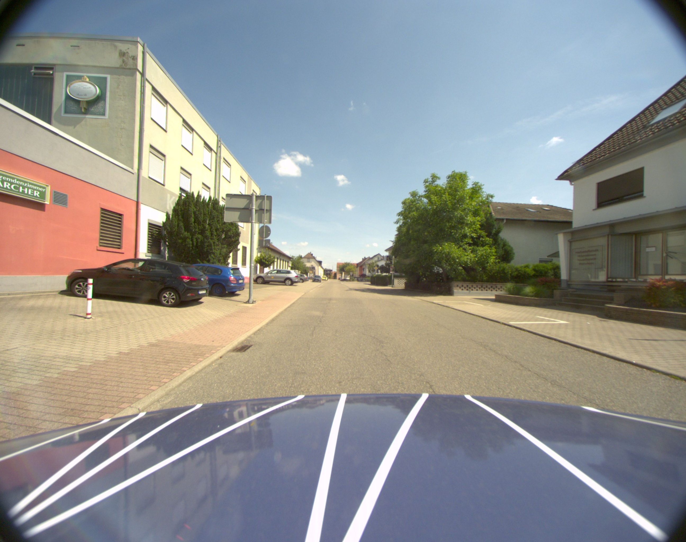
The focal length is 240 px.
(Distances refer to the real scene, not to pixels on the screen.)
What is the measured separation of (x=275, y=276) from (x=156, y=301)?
16.4 metres

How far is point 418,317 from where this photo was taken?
9.00m

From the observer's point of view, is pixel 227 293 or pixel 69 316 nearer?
pixel 69 316

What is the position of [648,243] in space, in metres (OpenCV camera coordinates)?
(13.57, -1.34, 10.74)

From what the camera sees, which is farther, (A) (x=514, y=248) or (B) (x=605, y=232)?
(A) (x=514, y=248)

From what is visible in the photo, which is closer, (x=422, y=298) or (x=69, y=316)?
(x=69, y=316)

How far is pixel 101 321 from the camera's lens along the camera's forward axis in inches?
237

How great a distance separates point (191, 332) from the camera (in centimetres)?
607

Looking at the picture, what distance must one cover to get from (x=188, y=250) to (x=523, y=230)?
24.9 metres

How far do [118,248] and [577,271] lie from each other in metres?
22.4

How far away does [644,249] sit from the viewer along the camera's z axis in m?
10.8

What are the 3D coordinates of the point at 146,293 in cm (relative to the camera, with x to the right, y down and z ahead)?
(-635, 65, 774)

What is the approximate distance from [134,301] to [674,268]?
2045cm

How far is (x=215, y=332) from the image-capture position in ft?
20.8

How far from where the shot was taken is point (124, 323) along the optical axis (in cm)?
612

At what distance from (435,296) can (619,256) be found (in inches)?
377

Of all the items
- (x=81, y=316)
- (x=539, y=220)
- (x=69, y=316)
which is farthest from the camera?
(x=539, y=220)

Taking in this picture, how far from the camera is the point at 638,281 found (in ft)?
33.9

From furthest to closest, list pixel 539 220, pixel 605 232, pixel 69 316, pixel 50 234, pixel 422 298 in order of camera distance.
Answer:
pixel 539 220
pixel 422 298
pixel 605 232
pixel 50 234
pixel 69 316

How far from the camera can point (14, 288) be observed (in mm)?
6926

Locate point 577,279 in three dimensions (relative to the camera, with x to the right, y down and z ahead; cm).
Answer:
(1267, 34, 1312)

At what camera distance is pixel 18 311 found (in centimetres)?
589

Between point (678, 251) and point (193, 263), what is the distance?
2164 centimetres
